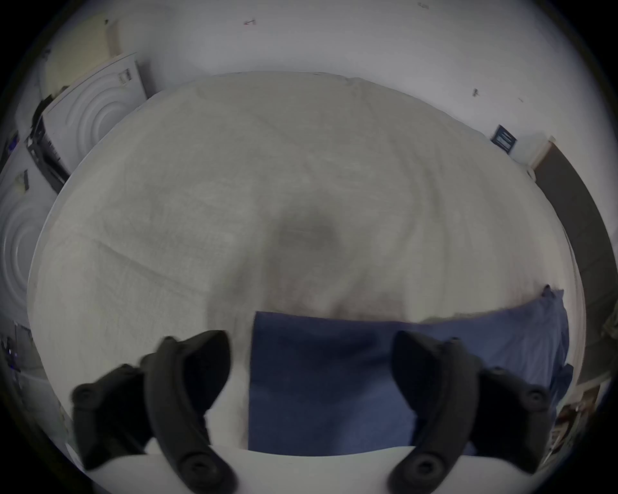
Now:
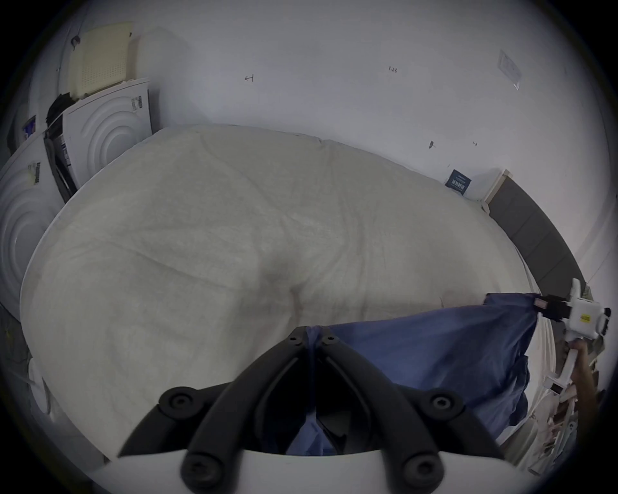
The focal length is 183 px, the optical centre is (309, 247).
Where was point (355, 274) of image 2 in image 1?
[436, 256]
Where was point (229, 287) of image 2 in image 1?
[212, 294]
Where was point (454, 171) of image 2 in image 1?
[499, 126]
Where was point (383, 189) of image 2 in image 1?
[438, 133]
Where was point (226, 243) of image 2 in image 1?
[210, 210]
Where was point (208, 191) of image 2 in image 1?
[195, 138]
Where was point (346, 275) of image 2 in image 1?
[423, 259]
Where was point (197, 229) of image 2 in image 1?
[170, 193]
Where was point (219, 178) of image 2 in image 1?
[212, 121]
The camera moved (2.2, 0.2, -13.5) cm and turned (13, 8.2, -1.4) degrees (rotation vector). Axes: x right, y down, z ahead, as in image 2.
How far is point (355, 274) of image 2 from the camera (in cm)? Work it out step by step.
Same point in image 1: (436, 256)
Lens distortion: too large to triangulate
Estimated depth ≈ 29.0 cm
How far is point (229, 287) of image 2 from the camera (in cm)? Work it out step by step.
Same point in image 1: (212, 294)
Lens distortion: too large to triangulate
Estimated depth ≈ 23.2 cm
